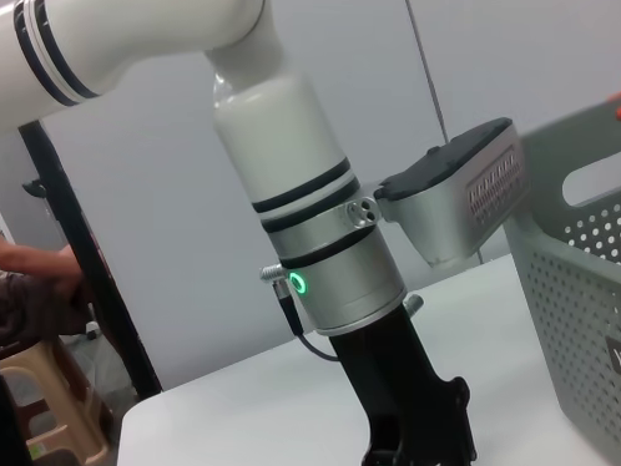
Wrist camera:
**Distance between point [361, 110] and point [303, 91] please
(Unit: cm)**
About 42.0 centimeters.

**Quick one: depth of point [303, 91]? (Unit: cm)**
Point [303, 91] sits about 38.5 centimeters away.

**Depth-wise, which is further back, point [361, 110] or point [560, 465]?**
That's point [361, 110].

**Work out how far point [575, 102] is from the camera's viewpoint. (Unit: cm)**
About 81.8 centimeters.

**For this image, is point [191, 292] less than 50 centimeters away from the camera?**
nope

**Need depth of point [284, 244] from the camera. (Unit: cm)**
That's 39.6 centimeters.

